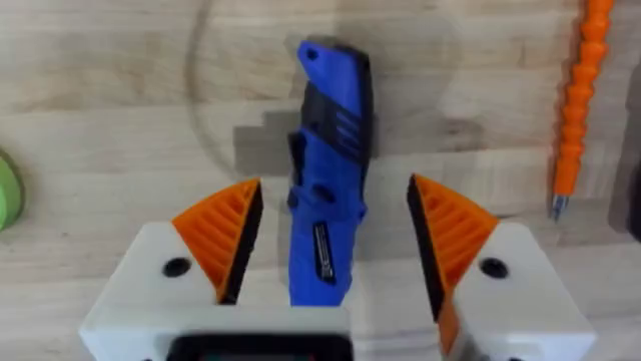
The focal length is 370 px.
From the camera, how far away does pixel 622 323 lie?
13.73 inches

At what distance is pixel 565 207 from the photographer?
0.961 feet

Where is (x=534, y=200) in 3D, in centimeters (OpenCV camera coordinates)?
(16.7, 2.0, 29.2)

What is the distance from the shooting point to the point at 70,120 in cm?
24.8

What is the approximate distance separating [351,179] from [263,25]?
11.3 cm

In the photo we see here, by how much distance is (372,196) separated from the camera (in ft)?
0.926

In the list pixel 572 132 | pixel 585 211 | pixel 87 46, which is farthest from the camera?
pixel 585 211

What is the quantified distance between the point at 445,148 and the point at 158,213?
0.722ft

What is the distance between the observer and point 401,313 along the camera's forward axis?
0.328 meters

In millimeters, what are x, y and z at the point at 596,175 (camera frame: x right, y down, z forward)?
(213, 1, 287)

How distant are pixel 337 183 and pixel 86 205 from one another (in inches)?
7.44

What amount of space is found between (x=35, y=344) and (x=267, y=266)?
8.51 inches

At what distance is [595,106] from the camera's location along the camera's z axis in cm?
26.6

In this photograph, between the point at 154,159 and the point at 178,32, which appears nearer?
the point at 178,32

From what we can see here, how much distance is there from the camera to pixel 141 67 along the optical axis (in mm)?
238

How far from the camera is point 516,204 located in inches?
11.52

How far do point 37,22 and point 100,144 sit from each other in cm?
8.1

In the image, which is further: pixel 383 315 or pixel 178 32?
pixel 383 315

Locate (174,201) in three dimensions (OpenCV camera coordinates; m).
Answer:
(-0.112, 0.019, 0.274)

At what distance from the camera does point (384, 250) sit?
30.2cm

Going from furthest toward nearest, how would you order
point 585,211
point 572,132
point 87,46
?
point 585,211
point 572,132
point 87,46

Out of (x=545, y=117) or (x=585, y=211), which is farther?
(x=585, y=211)

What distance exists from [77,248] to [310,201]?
0.193 m
